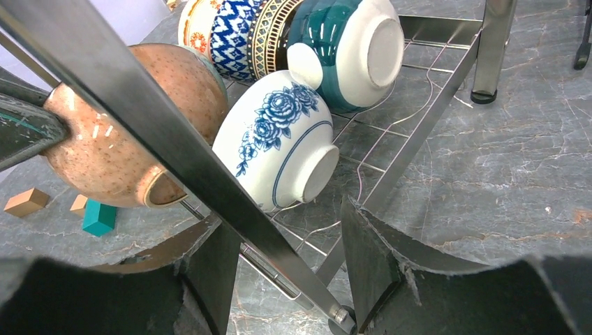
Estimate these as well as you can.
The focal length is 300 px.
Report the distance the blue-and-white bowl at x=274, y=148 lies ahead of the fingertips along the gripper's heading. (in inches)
~1.9 inches

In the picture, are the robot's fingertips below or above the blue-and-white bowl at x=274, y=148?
below

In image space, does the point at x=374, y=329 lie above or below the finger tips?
below

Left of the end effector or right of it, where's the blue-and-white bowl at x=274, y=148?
left

